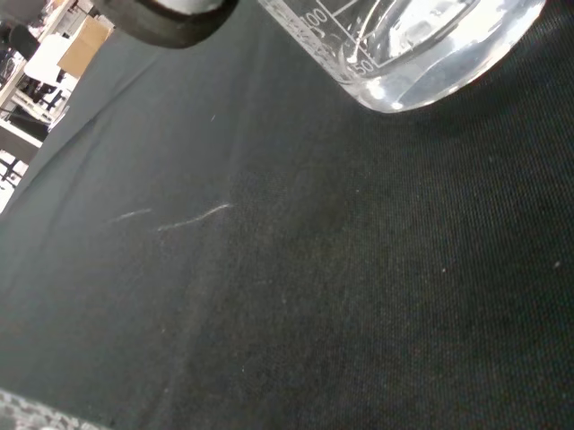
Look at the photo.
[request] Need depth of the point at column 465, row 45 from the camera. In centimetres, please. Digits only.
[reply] 13.2
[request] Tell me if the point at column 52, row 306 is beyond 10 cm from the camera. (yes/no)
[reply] Yes
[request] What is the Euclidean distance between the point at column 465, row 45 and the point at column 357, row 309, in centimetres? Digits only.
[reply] 6.8
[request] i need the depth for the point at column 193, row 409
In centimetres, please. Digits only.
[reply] 15.2
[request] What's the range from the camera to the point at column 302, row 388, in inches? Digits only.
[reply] 4.9
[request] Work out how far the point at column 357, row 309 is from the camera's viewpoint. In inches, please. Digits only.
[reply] 5.0
